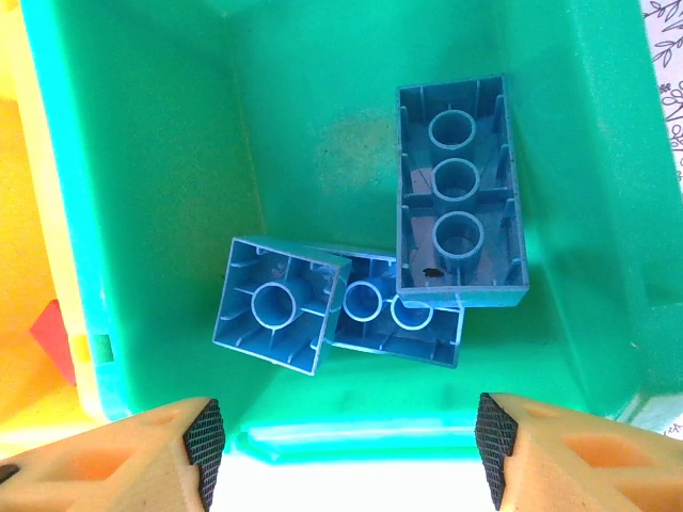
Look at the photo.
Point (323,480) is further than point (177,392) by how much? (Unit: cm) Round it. Roughly 6 cm
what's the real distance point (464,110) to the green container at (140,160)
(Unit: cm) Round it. Roughly 10 cm
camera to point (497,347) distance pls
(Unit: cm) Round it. Roughly 14 cm
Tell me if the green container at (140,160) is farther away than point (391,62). No
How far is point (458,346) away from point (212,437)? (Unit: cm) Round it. Roughly 7 cm
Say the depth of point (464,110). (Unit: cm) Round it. Roughly 13 cm
